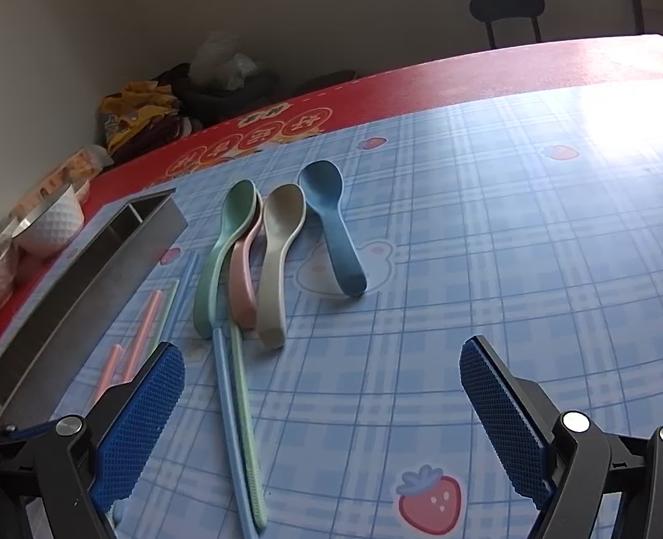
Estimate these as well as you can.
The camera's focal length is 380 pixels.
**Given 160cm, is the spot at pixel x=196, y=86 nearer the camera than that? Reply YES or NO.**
YES

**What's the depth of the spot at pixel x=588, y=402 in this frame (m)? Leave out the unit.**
0.121

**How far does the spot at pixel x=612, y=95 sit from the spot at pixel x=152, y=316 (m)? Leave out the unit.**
0.469

